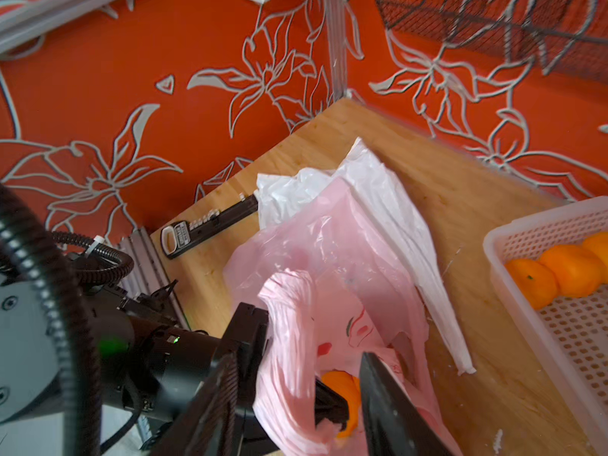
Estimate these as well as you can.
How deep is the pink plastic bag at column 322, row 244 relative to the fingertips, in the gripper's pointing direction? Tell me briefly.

Close to 0.377m.

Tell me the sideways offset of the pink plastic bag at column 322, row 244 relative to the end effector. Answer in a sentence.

My estimate is 0.041m to the right.

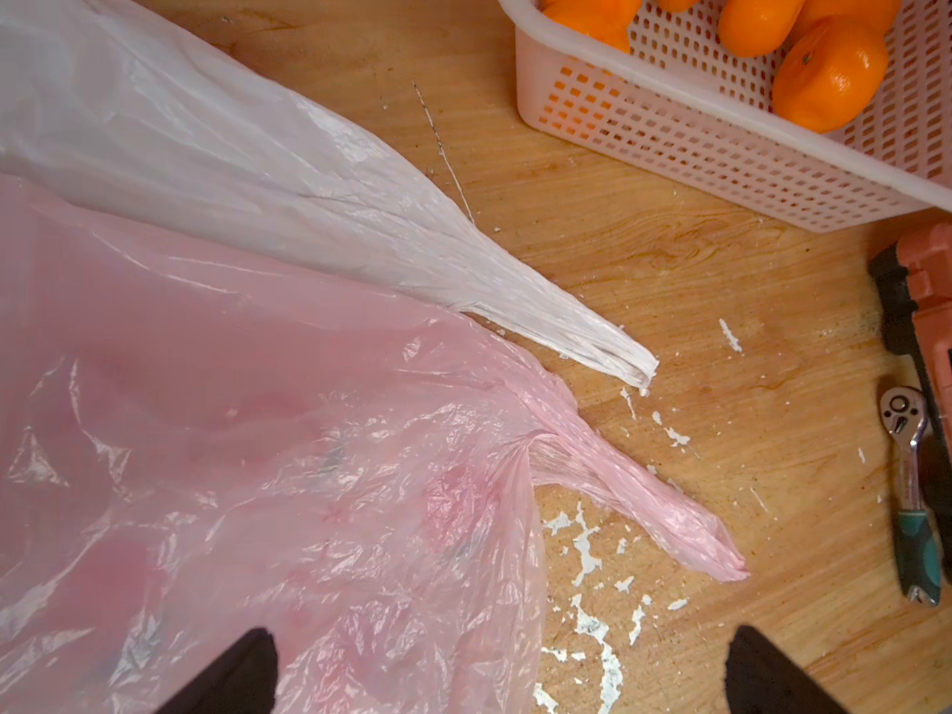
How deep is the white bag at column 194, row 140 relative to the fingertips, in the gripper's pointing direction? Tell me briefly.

Close to 0.176m.

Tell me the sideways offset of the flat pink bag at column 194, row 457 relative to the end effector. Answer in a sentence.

My estimate is 0.142m to the left.

